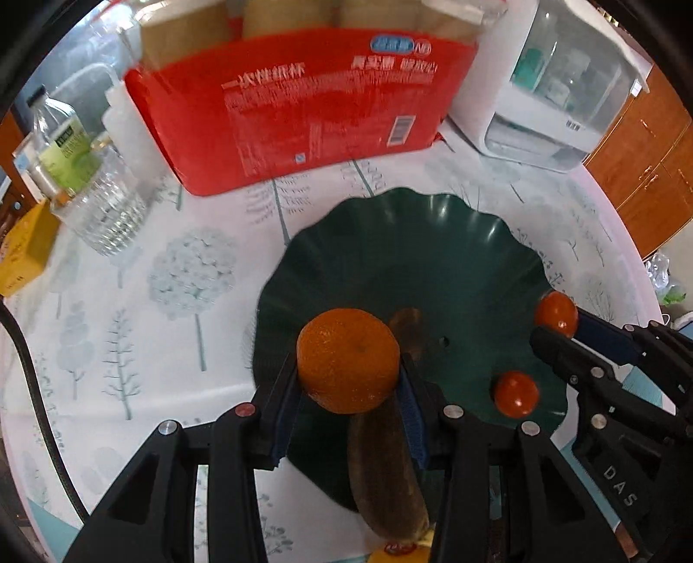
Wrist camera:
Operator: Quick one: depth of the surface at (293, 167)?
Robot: 225 millimeters
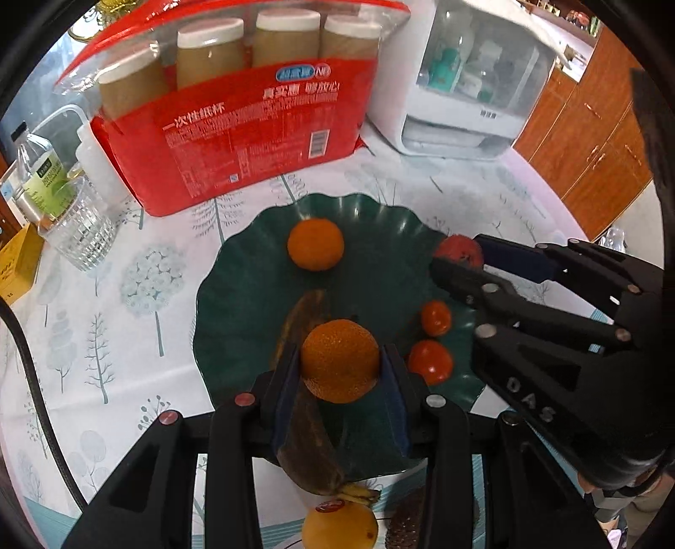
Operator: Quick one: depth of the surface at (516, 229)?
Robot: 293 millimeters
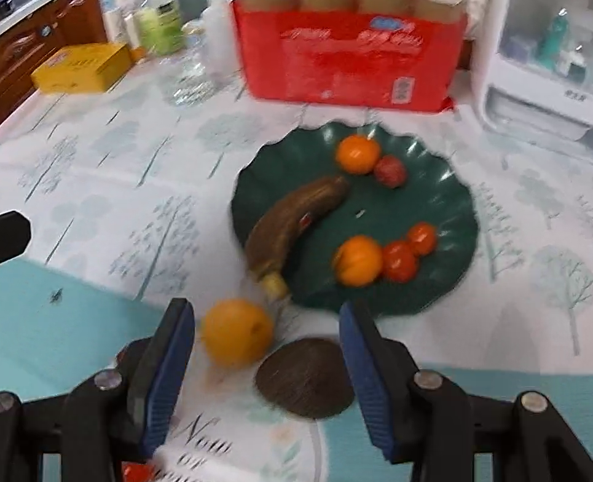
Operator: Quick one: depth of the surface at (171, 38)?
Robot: 536 millimeters
